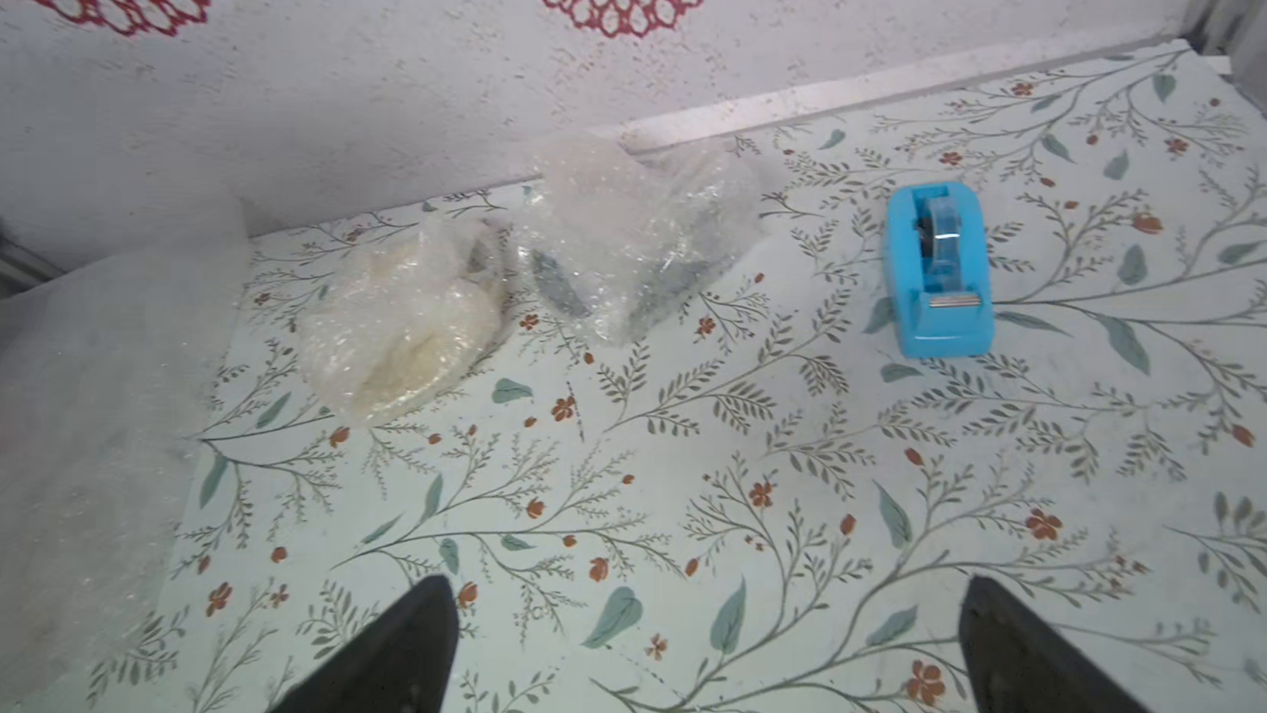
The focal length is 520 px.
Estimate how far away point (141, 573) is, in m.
0.35
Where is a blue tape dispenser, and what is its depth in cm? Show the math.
Pixel: (934, 215)
Opposite edges: (887, 276), (987, 266)
Size in the image = sqrt((987 - 887)^2 + (276 - 266)^2) = 100 px
Actual size ≈ 5.7 cm
Depth = focal length * actual size / size in the image = 520 * 5.7 / 100 = 29.6 cm
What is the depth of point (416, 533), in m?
0.32
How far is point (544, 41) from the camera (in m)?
0.44
